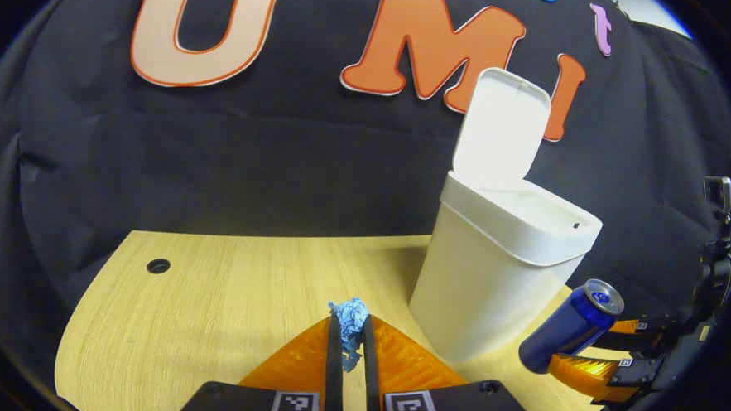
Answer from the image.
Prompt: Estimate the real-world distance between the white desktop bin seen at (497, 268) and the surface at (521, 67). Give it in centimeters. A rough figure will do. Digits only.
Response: 52

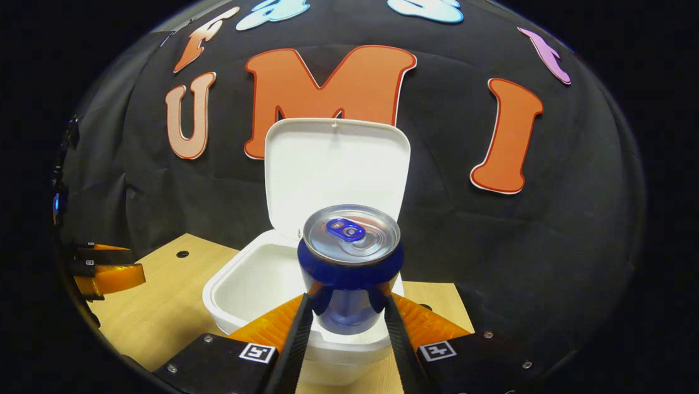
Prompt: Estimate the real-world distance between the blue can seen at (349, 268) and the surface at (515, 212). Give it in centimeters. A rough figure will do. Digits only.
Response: 50

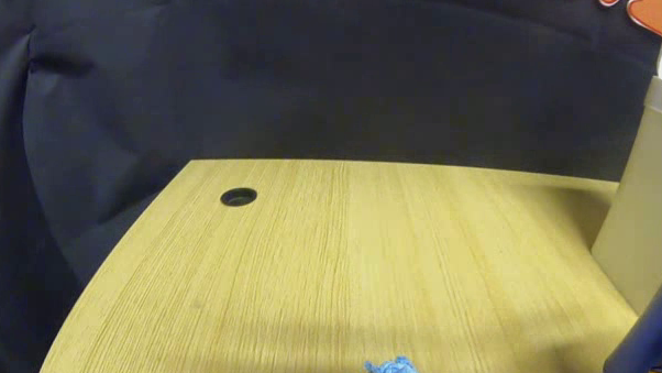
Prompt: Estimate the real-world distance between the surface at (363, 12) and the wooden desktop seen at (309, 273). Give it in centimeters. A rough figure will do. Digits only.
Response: 40

